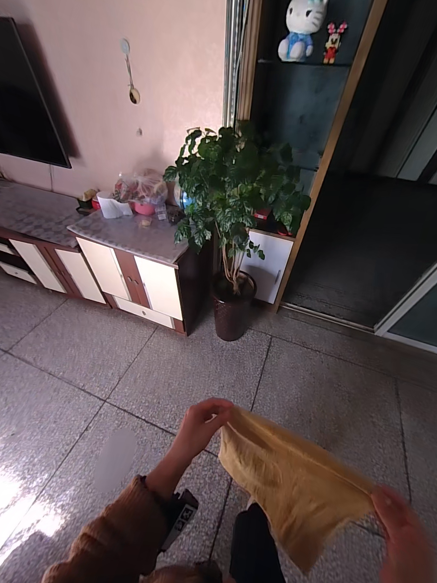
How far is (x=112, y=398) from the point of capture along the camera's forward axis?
1.304 m

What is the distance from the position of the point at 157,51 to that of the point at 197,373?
1.641m

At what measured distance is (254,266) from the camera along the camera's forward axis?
1590 mm

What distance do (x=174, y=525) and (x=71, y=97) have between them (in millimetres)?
1883

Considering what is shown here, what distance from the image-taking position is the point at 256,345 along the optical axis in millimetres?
1615

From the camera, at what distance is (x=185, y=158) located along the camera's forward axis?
0.868 metres

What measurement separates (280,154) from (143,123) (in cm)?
79.1

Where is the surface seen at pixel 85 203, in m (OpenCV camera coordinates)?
(-0.919, -0.608, 1.586)

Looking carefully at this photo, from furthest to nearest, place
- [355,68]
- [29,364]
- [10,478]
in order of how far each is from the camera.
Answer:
[29,364], [10,478], [355,68]

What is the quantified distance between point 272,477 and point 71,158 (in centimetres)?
198.9

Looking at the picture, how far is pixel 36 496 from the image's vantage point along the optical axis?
0.990 meters

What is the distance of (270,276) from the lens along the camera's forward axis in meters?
1.578

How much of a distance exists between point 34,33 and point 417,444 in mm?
2814

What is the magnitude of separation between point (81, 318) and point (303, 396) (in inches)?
63.51

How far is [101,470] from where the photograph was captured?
108.5 centimetres

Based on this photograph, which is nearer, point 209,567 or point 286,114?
point 209,567

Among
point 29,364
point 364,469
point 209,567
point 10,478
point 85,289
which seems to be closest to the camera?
point 209,567

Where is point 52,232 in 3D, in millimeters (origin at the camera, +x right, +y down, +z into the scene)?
(-1019, -361, 1407)

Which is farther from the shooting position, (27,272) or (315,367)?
(27,272)

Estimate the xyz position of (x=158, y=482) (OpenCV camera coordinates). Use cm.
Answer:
(-8.8, 28.0, 33.6)

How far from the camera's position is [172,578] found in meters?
0.357

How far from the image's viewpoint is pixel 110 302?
66.81 inches

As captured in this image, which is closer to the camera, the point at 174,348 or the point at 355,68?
the point at 355,68
